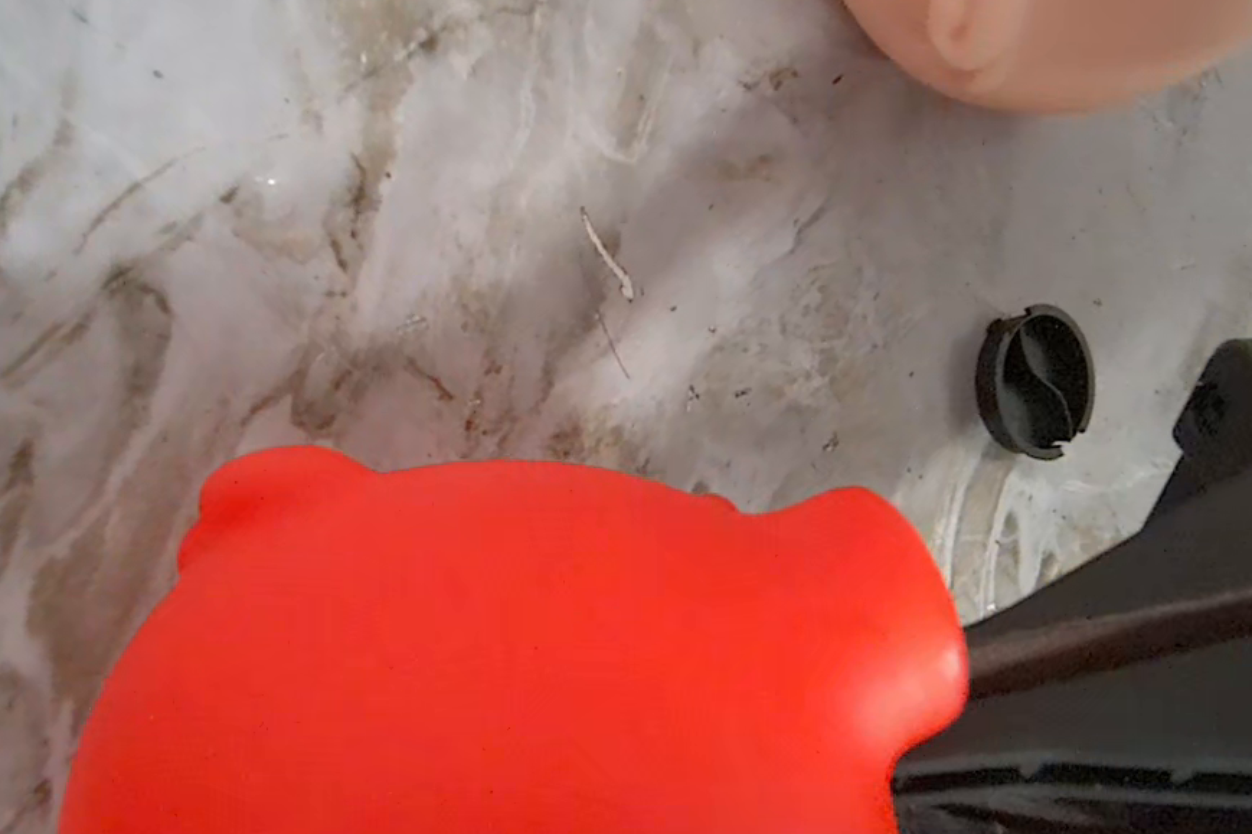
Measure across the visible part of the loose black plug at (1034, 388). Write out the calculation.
Physical span ≈ 3.5 cm
Opposite edges: (1034, 306), (1034, 458)
Span in the image = 458 − 306 = 152 px
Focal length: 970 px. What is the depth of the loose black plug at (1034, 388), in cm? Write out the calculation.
Distance from the camera = focal length × physical span ÷ span in the image = 970 × 3.5 ÷ 152 = 22.3 cm
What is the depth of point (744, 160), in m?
0.21
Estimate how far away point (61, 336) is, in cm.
15.4
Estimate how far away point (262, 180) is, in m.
0.17
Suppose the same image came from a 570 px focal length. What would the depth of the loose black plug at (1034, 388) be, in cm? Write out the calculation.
Distance from the camera = focal length × physical span ÷ span in the image = 570 × 3.5 ÷ 152 = 13.1 cm
